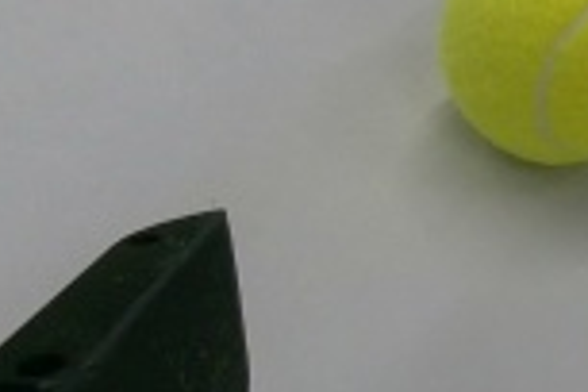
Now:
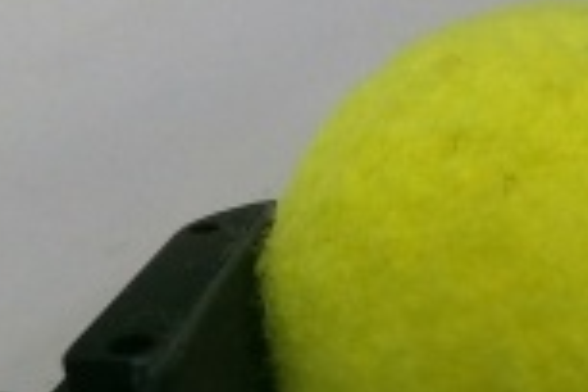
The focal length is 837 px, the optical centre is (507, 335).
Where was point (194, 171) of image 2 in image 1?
[356, 38]
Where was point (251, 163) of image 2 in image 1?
[390, 37]
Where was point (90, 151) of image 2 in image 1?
[293, 24]
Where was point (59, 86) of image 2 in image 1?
out of view
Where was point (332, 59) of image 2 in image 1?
out of view
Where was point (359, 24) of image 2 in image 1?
out of view
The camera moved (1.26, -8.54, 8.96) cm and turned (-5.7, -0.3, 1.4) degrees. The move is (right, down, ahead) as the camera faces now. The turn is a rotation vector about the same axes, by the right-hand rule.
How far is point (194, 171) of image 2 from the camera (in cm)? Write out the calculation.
Same point in image 1: (356, 38)
Lens distortion: small
Corrected for the turn = (356, 38) rotated by (5.7, 0.3, -1.4) degrees = (346, -55)
Shift in y = -55 - 171 = -226 px
Pixels from centre = -55 - 335 = -390 px
Depth = (focal length × move down - pixels from centre × move ahead) / shift = (837 × (-8.54) - (-390) × 8.96) / (-226) = (-7147.98 - (-3494.4)) / (-226) = -3653.58 / (-226) = 16.2 cm
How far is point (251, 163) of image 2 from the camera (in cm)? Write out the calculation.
Same point in image 1: (390, 37)
Lens distortion: small
Corrected for the turn = (390, 37) rotated by (5.7, 0.3, -1.4) degrees = (381, -57)
Shift in y = -57 - 163 = -220 px
Pixels from centre = -57 - 335 = -392 px
Depth = (focal length × move down - pixels from centre × move ahead) / shift = (837 × (-8.54) - (-392) × 8.96) / (-220) = (-7147.98 - (-3512.32)) / (-220) = -3635.66 / (-220) = 16.5 cm
